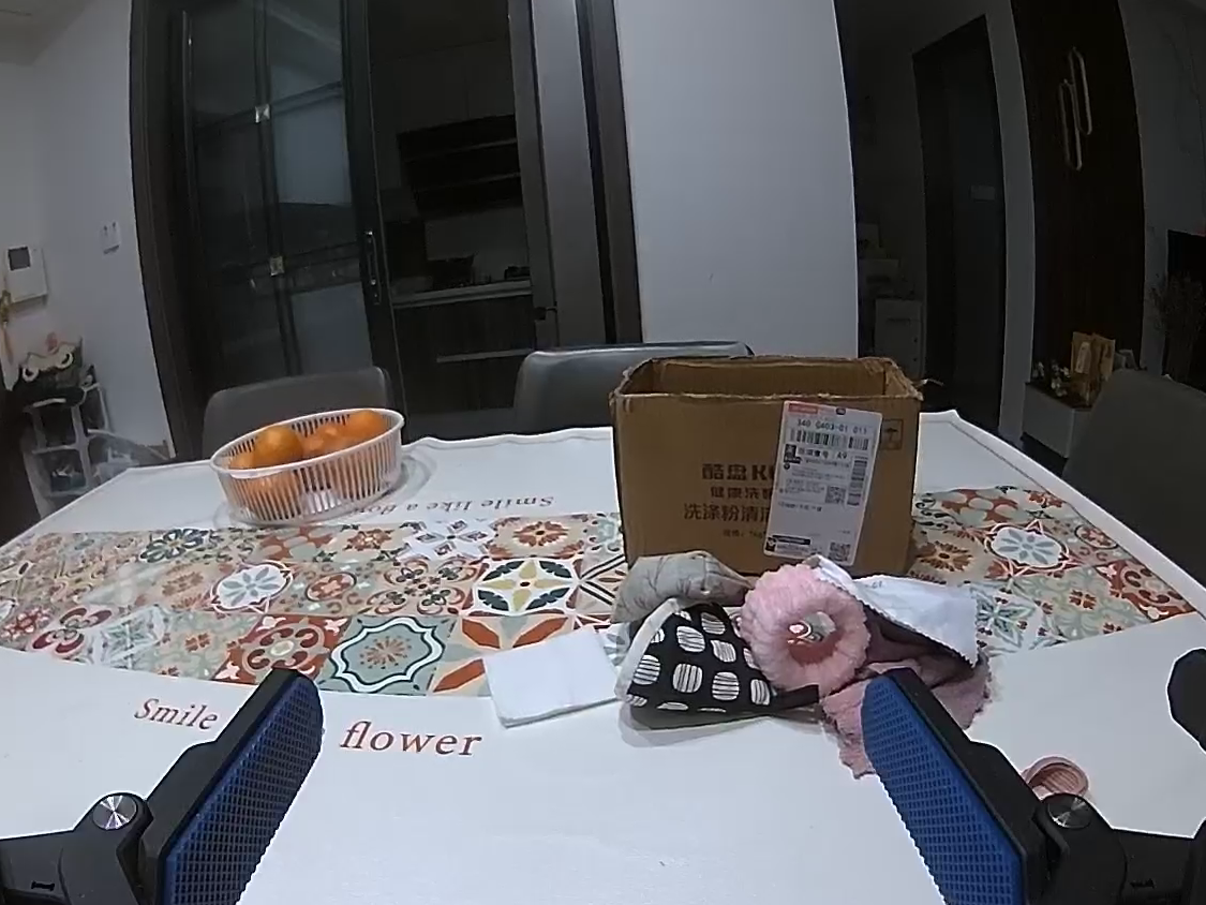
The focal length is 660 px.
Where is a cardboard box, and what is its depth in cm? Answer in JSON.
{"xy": [715, 470], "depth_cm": 49.6}
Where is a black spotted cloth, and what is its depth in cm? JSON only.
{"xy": [697, 664], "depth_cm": 36.1}
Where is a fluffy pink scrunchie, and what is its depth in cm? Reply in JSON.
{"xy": [804, 629], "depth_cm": 35.8}
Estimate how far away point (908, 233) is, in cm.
345.3
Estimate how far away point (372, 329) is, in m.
1.834
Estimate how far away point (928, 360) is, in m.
3.508
